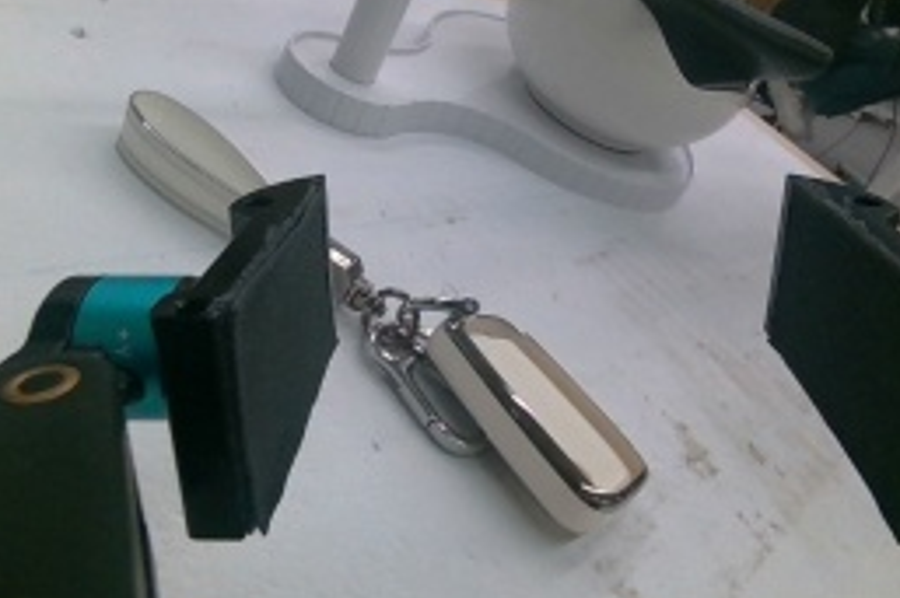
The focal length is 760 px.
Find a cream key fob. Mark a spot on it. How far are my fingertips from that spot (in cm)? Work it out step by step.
Where the fingertips would meet: pixel (551, 274), depth ≈ 11.4 cm
Cream key fob: pixel (565, 449), depth ≈ 19.4 cm
Ahead = object depth - fingertip depth = 19.4 - 11.4 = 8.0 cm
Right of the fingertips ≈ 1.0 cm
Down from the fingertips ≈ 5.0 cm
Distance = √(ahead² + right² + down²) = √(8.0² + 1.0² + 5.0²) = 9.5 cm
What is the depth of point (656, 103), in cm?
34.8
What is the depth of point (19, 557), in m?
0.050
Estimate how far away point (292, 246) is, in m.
0.090
